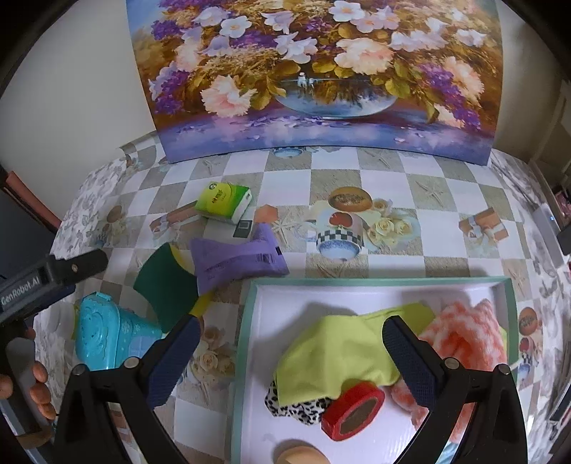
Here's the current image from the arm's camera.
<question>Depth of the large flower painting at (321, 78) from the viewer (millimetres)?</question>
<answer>223 millimetres.</answer>
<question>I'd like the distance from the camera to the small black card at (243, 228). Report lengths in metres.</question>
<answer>0.261 metres.</answer>
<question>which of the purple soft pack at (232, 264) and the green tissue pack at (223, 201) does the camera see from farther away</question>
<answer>The green tissue pack.</answer>
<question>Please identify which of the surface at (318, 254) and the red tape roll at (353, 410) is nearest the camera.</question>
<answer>The red tape roll at (353, 410).</answer>
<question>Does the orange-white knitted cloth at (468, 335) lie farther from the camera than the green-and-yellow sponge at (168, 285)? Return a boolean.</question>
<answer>False</answer>
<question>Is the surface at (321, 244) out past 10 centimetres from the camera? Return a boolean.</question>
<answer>True</answer>
